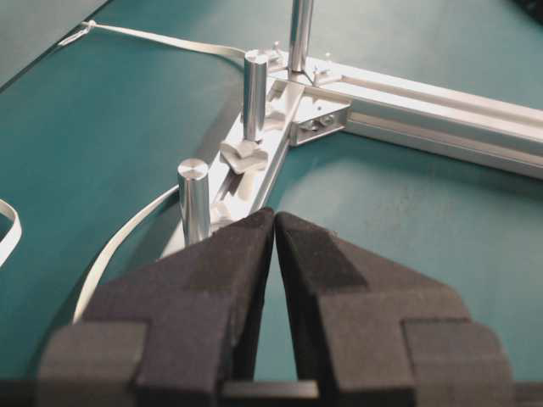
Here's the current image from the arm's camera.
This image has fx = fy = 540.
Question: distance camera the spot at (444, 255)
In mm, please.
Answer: approximately 286 millimetres

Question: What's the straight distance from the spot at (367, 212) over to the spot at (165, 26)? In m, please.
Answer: approximately 0.22 metres

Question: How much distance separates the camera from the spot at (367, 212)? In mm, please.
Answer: approximately 302 millimetres

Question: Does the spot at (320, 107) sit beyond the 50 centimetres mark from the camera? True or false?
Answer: false

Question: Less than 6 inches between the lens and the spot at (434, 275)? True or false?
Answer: false

